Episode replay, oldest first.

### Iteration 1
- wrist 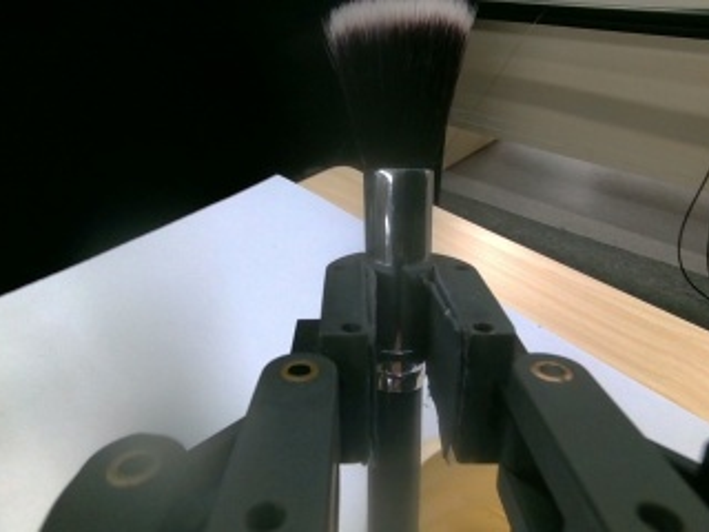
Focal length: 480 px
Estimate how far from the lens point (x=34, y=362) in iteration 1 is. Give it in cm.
Around 40.0 cm.

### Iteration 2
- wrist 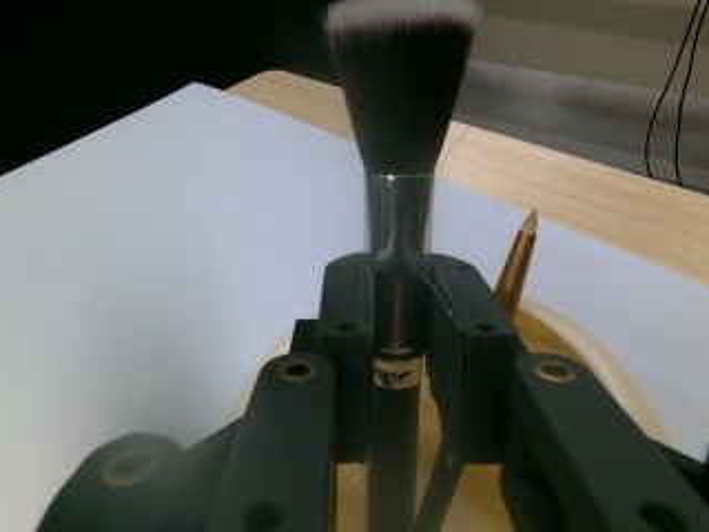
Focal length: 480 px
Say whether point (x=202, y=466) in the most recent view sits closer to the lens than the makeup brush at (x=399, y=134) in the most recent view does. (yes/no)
Yes

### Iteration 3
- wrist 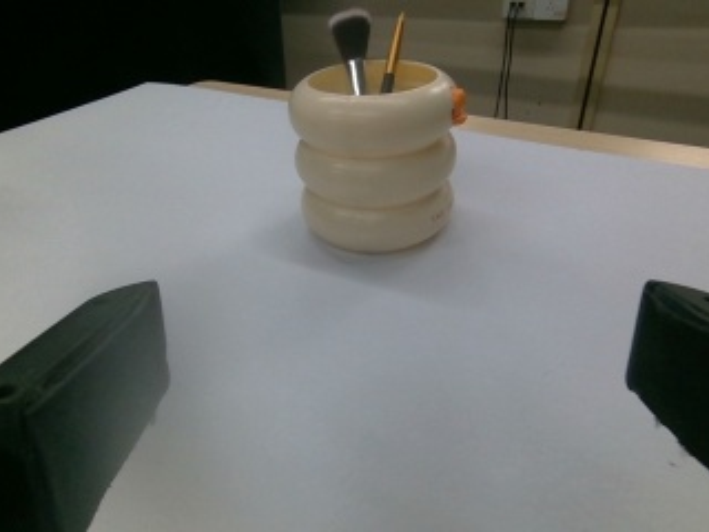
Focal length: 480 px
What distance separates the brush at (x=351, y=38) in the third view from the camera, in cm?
Its depth is about 30.0 cm.
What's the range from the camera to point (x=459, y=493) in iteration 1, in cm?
About 19.4 cm.
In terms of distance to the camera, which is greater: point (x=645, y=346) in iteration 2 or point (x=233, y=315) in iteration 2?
My answer is point (x=233, y=315) in iteration 2.
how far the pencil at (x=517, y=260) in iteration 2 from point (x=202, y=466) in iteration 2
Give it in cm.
Just about 7.3 cm.
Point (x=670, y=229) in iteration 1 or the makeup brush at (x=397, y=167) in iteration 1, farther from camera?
It's point (x=670, y=229) in iteration 1.
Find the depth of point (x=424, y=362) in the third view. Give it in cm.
Maybe 23.1 cm.
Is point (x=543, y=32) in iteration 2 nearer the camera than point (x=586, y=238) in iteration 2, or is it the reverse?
Pretty sure it's point (x=586, y=238) in iteration 2.
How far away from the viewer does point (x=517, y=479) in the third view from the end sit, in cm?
The depth is 7.0 cm.
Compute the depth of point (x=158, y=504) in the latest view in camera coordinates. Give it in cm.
It's 18.1 cm away.
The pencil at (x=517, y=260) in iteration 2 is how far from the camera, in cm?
About 10.2 cm.
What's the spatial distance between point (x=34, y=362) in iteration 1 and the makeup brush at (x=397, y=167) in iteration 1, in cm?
That's roughly 43.3 cm.
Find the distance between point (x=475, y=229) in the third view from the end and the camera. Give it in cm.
The camera is 52.0 cm from point (x=475, y=229) in the third view from the end.
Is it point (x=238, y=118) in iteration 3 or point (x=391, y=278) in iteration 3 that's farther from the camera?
Point (x=238, y=118) in iteration 3 is farther.
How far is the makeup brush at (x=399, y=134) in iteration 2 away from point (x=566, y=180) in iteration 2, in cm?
It comes to 29.9 cm.
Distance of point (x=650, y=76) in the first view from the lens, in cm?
119.8 cm.
